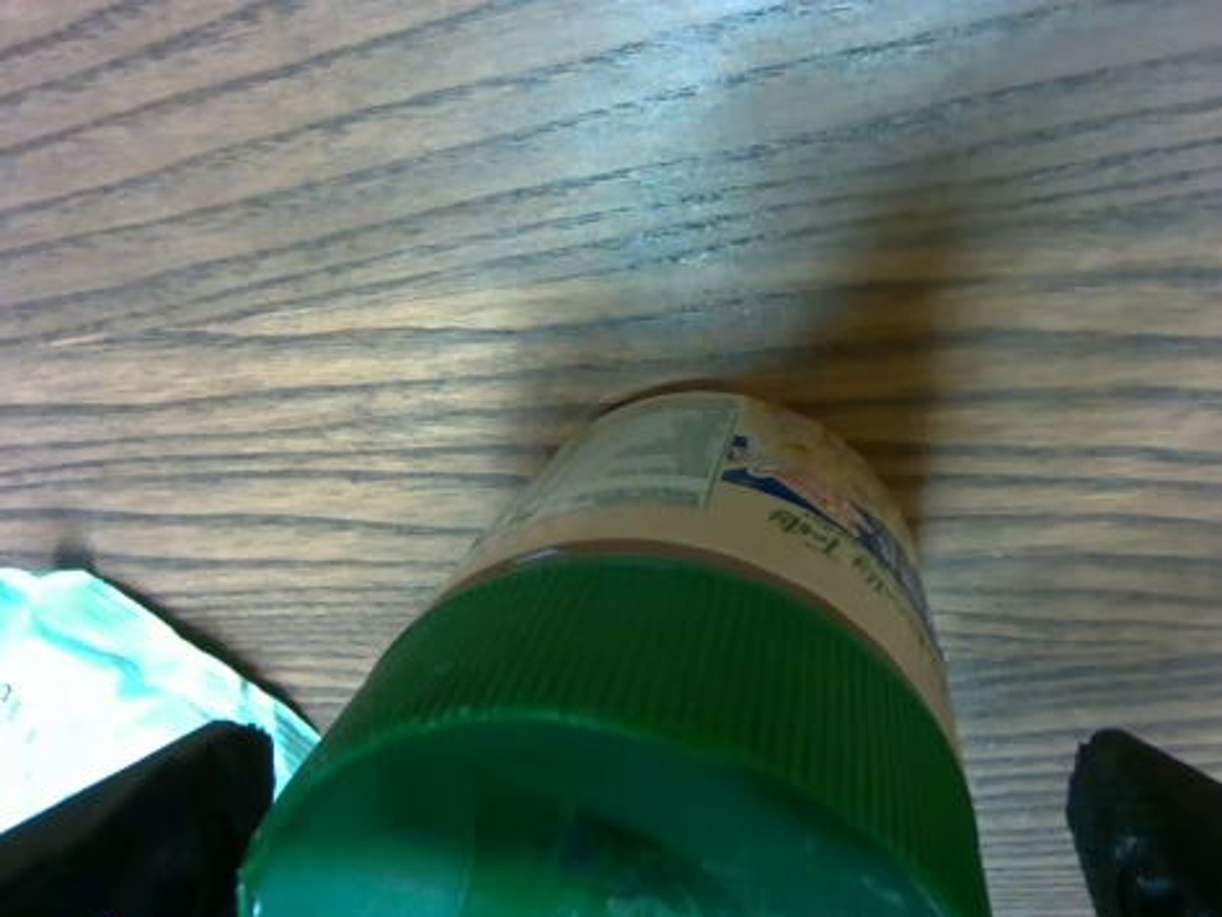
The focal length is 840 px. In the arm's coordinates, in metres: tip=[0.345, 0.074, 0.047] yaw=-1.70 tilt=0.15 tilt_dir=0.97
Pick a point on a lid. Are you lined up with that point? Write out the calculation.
Lid: at (629, 760)
Where the gripper would land: (717, 552)
Error right in the image ≈ 0.000 m
Error up in the image ≈ 0.022 m (measured in the arm's xy plane; from this camera angle, the point appears below the landing spot)
Image right, in the arm's axes = (cos(yaw), sin(yaw)) = (cos(-1.70), sin(-1.70)) = (-0.129, -0.992)
Image up, in the arm's axes = (-sin(yaw), cos(yaw)) = (0.992, -0.129)
Move = error right × image right + error up × image up = 0.000 × (-0.129, -0.992) + 0.022 × (0.992, -0.129) = (0.022, -0.003) m
Target = tip + move = (0.345, 0.074) + (0.022, -0.003) = (0.367, 0.071) m
Distance to move = √(0.022² + (-0.003)²) = 0.022 m
Lined up (within 0.02 m)? 0.022 ≥ 0.02, so no
